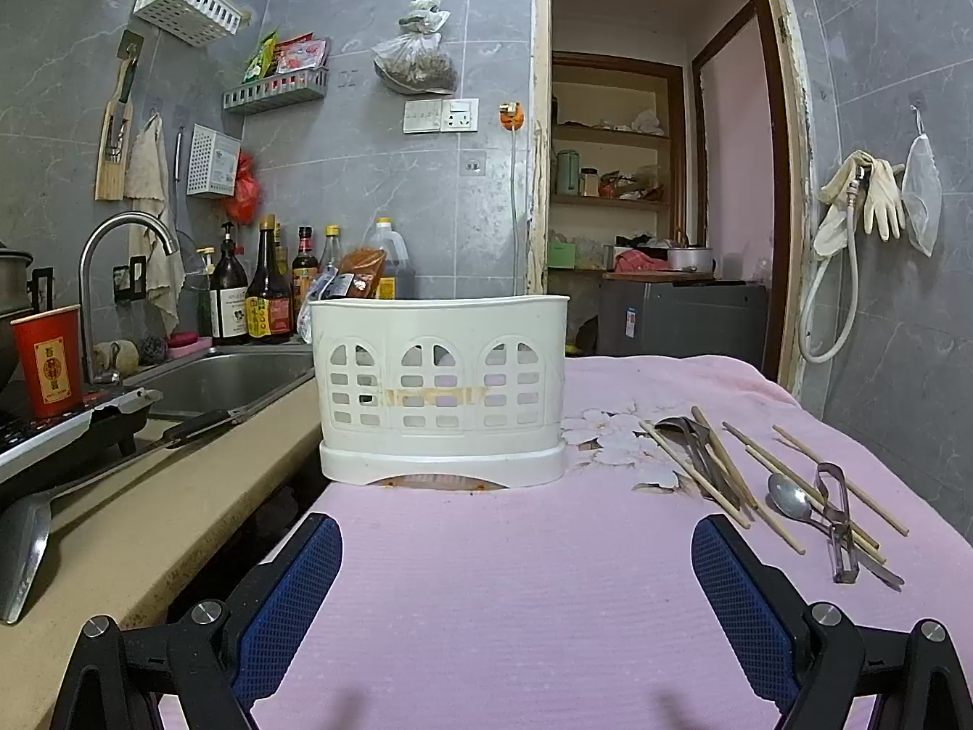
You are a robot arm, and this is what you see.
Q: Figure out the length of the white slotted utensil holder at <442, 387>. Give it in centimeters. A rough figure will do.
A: Looks like 18 centimeters.
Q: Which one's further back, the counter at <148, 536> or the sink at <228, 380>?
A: I think the sink.
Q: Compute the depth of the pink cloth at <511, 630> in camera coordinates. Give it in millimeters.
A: 170 millimeters.
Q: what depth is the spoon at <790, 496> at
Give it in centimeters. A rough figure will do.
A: It's about 26 centimeters away.
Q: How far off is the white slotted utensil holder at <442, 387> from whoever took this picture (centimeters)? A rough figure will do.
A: Depth: 29 centimeters.
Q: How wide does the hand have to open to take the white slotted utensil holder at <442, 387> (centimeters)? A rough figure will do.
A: roughly 12 centimeters
